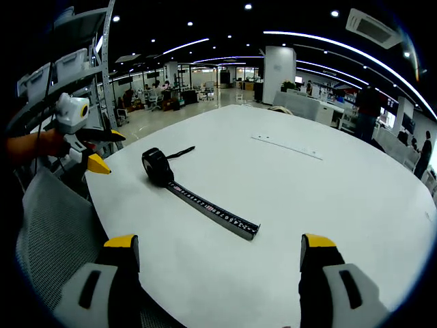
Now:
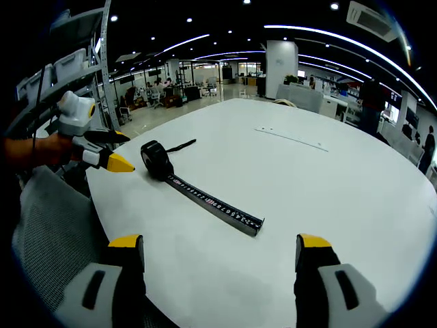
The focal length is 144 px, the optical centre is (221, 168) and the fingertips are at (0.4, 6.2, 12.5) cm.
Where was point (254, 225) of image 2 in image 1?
[251, 230]
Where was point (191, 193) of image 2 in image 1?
[191, 199]
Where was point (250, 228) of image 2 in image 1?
[247, 233]
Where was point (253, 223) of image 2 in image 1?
[250, 228]
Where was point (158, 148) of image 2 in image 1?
[160, 156]
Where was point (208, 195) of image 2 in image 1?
[208, 201]
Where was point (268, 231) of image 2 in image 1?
[264, 236]
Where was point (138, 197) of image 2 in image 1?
[139, 202]
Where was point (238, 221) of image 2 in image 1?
[236, 226]
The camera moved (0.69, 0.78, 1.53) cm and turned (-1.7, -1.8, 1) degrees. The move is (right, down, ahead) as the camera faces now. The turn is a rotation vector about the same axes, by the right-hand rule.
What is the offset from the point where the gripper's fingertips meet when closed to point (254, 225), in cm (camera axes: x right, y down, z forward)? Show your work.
Match in image 1: (251, 230)
Lens distortion: small
With the camera's turn undone = (251, 230) rotated by (1.7, 1.8, -1) degrees = (256, 225)
Parallax in x = 256 - 254 = 2 px, too small to triangulate
Estimated depth ≈ 20.7 cm
Right of the camera ≈ 5.2 cm
Down from the camera ≈ 8.8 cm
Offset = (right, down, depth) - fingertips = (5.2, 8.8, 20.7) - (0.4, 6.2, 12.5) = (4.8, 2.6, 8.2) cm
Between the fingers? no
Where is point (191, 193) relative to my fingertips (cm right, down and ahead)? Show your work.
Match in image 1: (191, 199)
Lens distortion: small
With the camera's turn undone = (191, 199) rotated by (1.7, 1.8, -1) degrees = (196, 195)
Parallax in x = 196 - 191 = 5 px, too small to triangulate
Estimated depth ≈ 27.5 cm
Right of the camera = (x - centre x) × depth / focal length = (191 - 221) × 27.5 / 144 = -5.7 cm
Down from the camera = (y - centre y) × depth / focal length = (193 - 168) × 27.5 / 144 = 4.8 cm
Offset = (right, down, depth) - fingertips = (-5.7, 4.8, 27.5) - (0.4, 6.2, 12.5) = (-6.1, -1.4, 15.0) cm
Between the fingers? no
